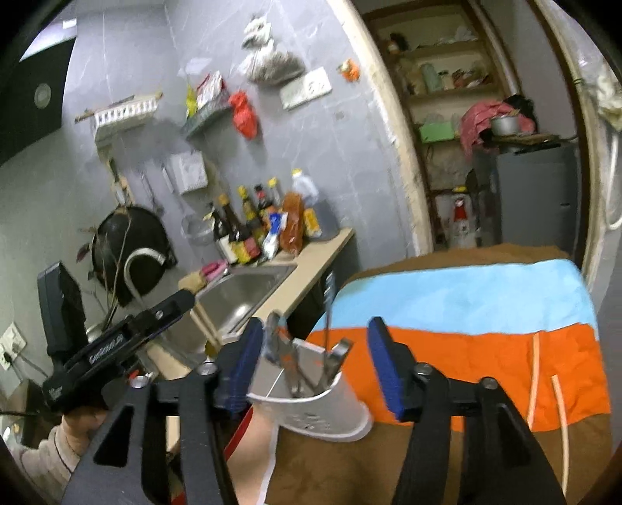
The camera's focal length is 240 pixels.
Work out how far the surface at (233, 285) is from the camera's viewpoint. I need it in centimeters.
84.1 cm
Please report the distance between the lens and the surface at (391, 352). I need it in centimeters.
8.5 cm
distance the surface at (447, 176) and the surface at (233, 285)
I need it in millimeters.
1734 mm
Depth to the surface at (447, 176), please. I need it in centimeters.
159.9 cm
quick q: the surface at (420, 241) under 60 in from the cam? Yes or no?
yes
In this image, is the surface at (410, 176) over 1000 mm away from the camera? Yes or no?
no
